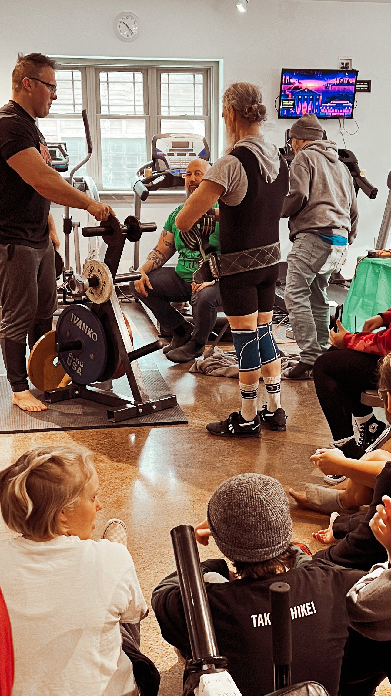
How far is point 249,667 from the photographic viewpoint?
5.19ft

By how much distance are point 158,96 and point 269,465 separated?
23.3ft

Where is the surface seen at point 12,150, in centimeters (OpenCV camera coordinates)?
(-90, -96, 443)

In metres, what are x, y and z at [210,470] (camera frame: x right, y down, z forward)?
(0.07, 0.56, 3.94)

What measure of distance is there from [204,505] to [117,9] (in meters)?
7.39

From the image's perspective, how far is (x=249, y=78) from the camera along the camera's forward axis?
9.98m

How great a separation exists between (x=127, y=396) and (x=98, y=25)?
5.71 m

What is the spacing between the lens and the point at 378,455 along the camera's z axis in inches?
118

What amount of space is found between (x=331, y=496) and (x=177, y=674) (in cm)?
127

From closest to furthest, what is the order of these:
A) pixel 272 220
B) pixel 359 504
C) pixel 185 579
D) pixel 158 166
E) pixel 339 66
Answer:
pixel 185 579 < pixel 359 504 < pixel 272 220 < pixel 158 166 < pixel 339 66

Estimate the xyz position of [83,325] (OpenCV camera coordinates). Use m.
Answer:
(-0.61, -0.11, 4.75)

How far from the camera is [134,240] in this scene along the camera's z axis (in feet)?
15.8

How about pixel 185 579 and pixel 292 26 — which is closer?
pixel 185 579

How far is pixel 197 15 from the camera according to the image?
32.1ft

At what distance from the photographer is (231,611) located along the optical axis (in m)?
1.59

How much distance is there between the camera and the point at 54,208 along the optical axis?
32.5 feet

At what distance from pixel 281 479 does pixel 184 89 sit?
7454 mm

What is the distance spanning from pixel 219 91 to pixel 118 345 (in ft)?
20.4

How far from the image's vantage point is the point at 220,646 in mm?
1602

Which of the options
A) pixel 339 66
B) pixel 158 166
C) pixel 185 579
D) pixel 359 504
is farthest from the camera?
pixel 339 66

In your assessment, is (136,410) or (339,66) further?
(339,66)

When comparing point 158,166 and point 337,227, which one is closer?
point 337,227

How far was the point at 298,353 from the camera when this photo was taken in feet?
20.9
